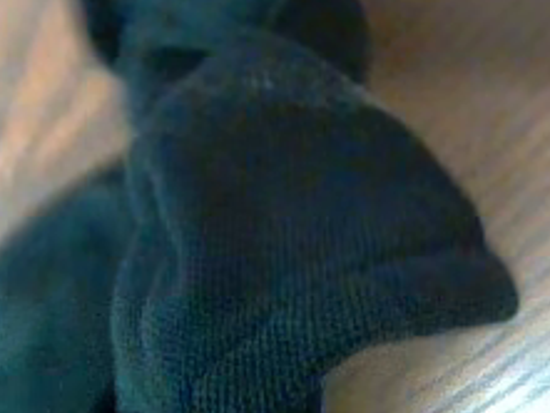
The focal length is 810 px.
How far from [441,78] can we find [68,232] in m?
0.116

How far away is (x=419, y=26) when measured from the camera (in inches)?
7.17

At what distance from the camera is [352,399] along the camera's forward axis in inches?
7.83

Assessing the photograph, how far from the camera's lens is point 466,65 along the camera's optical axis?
178 mm

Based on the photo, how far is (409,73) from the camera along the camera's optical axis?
185 millimetres

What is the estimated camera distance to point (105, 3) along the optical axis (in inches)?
8.62

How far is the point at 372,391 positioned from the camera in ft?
0.644

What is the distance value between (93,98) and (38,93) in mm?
21

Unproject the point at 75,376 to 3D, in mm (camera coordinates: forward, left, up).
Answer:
(238, 59, -50)

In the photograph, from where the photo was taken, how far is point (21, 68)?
0.238m

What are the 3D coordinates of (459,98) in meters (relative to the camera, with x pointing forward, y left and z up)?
(0.180, -0.040, 0.024)

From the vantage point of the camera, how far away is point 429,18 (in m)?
0.181

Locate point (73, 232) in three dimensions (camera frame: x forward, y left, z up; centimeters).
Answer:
(23.2, 5.9, -0.8)

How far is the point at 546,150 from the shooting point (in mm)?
173

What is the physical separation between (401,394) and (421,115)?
6.5 centimetres
